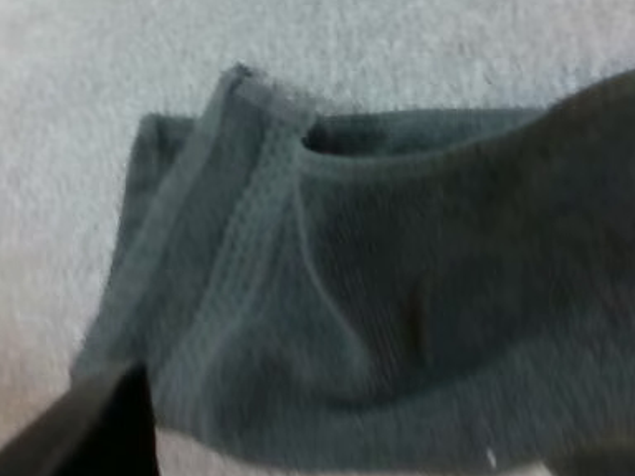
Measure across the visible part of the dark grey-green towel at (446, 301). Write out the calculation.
Real size ~ 12.4 cm
Opposite edges: (434, 110), (457, 473)
Apparent size = sqrt((457 - 434)**2 + (473 - 110)**2) = 364 px
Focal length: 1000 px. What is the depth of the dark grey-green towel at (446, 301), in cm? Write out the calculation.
Depth = focal length * real size / apparent size = 1000 * 12.4 / 364 = 34.1 cm
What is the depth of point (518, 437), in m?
0.314
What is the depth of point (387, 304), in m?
0.341
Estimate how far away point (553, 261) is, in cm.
32.0
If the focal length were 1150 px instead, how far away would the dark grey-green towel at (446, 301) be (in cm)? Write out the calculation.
Depth = focal length * real size / apparent size = 1150 * 12.4 / 364 = 39.2 cm
